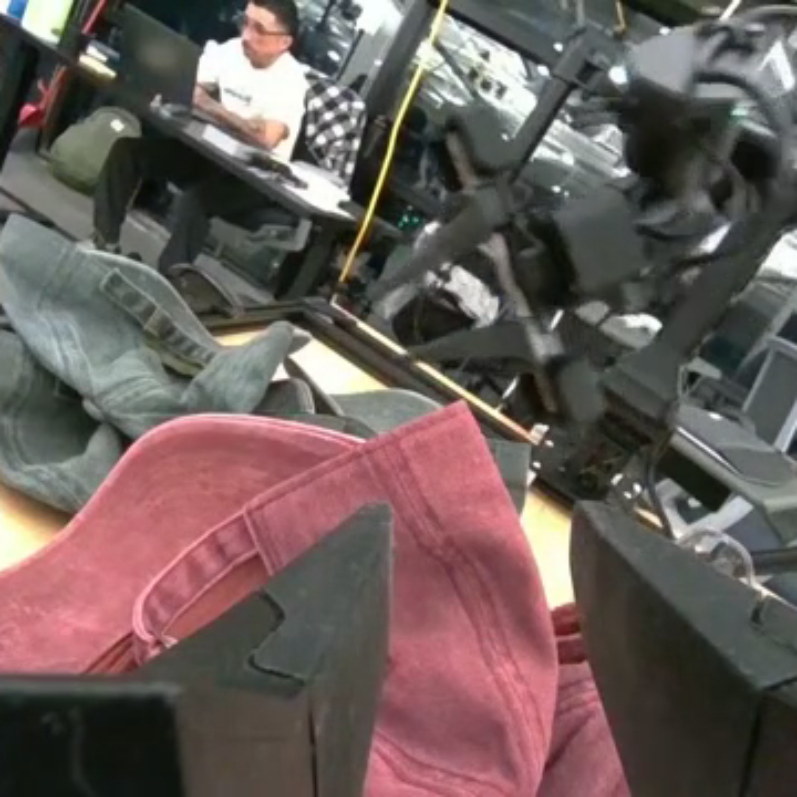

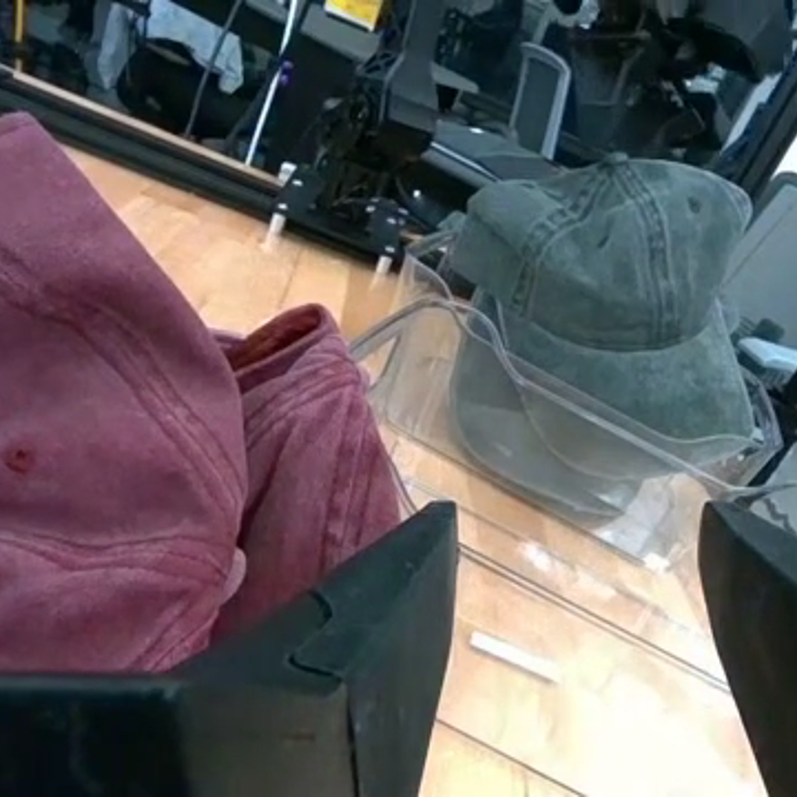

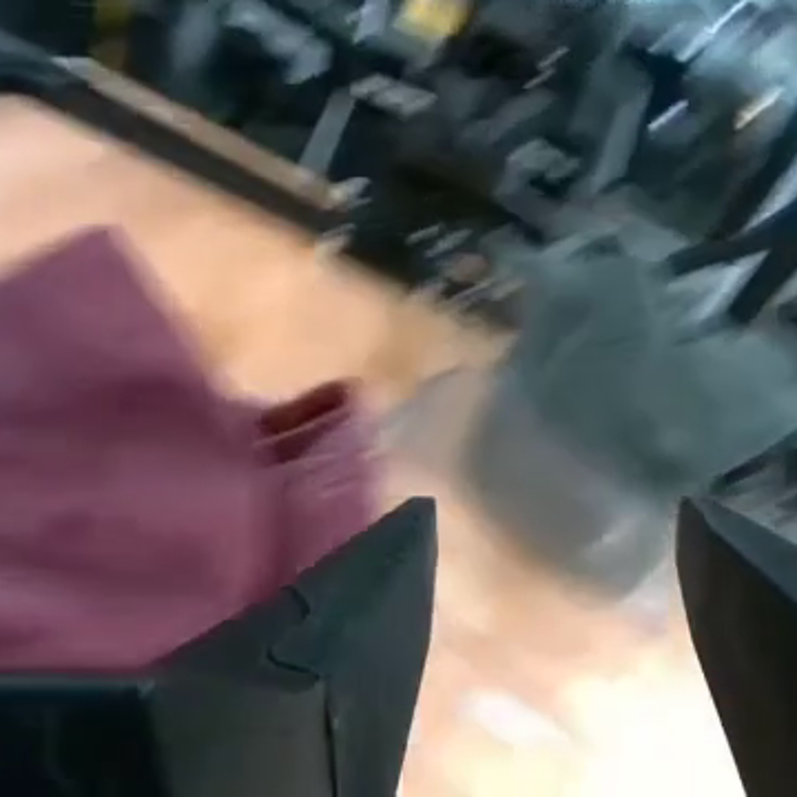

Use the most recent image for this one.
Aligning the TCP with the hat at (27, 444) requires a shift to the left.
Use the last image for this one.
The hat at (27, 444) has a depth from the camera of 22 cm.
